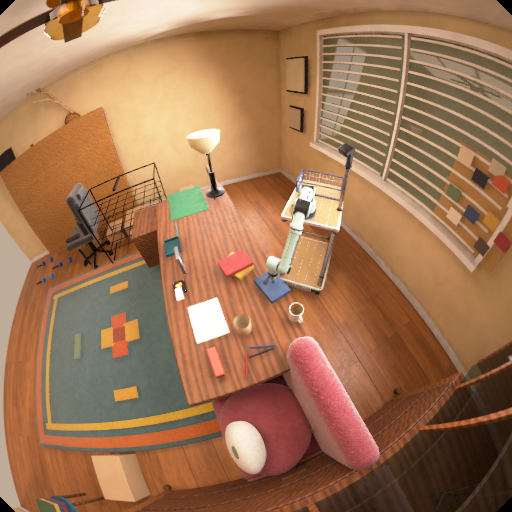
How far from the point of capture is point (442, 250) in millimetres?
1495

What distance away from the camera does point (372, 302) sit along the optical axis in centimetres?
211.0

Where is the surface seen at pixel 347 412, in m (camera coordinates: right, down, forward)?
(0.425, 0.727, 0.731)

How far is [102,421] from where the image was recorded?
1257mm

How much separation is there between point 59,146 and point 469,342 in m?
5.889

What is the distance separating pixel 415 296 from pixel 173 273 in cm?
258.2

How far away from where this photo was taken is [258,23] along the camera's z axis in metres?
1.712

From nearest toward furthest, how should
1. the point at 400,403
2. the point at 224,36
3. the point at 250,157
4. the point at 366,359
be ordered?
the point at 400,403 < the point at 366,359 < the point at 224,36 < the point at 250,157

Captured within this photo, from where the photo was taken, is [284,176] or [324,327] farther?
[284,176]

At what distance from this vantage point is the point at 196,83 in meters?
2.452

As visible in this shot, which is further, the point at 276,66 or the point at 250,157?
the point at 250,157

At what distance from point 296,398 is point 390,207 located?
212.2 centimetres

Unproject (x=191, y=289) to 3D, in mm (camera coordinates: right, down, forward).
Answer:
(-470, 244, 1482)

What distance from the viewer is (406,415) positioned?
0.797 meters

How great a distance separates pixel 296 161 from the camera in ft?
11.708

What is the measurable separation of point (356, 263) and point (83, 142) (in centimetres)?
435.2

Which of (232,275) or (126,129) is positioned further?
(126,129)

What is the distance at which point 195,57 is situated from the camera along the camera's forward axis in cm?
212.0

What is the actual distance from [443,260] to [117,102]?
464.9cm

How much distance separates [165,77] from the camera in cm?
218.9

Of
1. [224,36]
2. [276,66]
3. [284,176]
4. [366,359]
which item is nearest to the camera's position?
[366,359]

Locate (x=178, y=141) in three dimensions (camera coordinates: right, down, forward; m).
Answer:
(-1.304, -1.926, 3.045)

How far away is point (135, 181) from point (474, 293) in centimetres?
490.5
